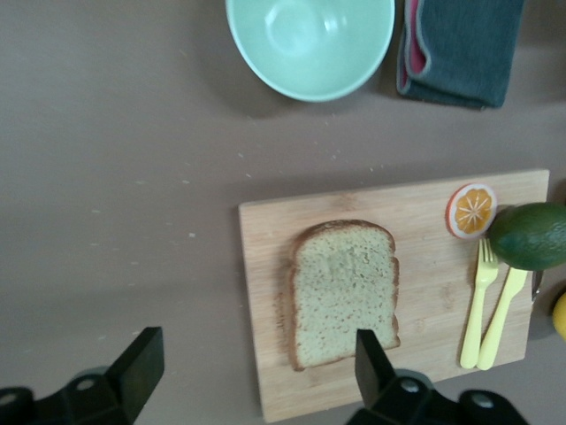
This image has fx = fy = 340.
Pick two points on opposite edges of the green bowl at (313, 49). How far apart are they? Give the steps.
Physical span ≈ 10.7 cm
Edges: (240, 50), (386, 50)
Span in pixels = 386 − 240 = 146 px
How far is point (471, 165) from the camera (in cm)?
35.4
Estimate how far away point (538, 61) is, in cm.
34.2
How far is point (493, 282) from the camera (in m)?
0.381
